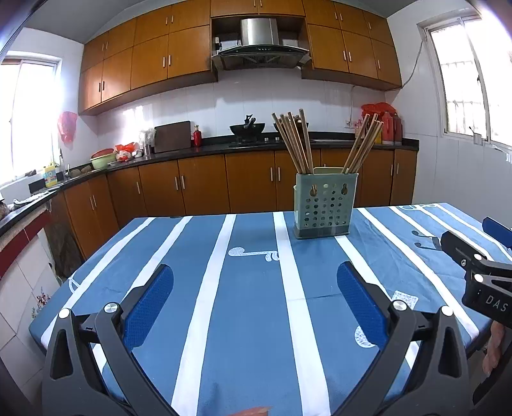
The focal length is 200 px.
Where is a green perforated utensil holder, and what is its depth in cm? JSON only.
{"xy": [324, 207], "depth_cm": 40.0}
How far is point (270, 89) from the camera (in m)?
1.805
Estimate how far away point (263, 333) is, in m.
0.210
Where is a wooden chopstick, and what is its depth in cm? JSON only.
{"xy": [276, 120], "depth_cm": 32.2}
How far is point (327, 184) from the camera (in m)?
0.377
